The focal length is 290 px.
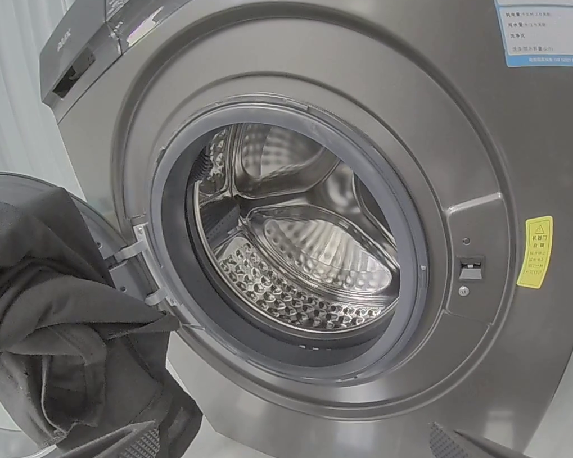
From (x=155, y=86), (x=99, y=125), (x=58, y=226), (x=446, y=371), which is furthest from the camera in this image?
(x=99, y=125)

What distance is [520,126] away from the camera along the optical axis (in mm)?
147

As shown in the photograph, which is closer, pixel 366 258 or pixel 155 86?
pixel 155 86

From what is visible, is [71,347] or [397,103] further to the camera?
[397,103]

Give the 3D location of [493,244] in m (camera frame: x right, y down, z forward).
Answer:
(0.147, 0.006, 0.182)

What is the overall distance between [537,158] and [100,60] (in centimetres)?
40.6

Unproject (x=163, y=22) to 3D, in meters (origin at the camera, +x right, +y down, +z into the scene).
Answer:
(-0.107, -0.188, 0.226)

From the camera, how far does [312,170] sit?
53.9 cm

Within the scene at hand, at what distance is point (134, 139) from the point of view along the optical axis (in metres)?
0.31

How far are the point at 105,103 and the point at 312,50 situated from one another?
252mm

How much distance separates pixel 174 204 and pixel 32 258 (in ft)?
0.73

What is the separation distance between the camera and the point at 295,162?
21.90 inches

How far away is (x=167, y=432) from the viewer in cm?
21.3

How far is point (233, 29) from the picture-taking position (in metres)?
0.21

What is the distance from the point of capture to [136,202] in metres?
0.36

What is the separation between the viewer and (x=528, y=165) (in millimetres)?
152

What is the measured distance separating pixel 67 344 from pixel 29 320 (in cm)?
2.9

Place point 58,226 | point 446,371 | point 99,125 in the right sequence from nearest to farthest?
point 58,226 → point 446,371 → point 99,125

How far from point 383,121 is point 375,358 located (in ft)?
0.72

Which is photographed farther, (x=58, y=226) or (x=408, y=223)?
(x=408, y=223)

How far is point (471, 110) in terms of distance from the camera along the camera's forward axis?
0.525ft

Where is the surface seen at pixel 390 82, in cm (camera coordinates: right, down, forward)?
(6.7, -9.8, 18.0)

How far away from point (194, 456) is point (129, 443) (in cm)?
67.6
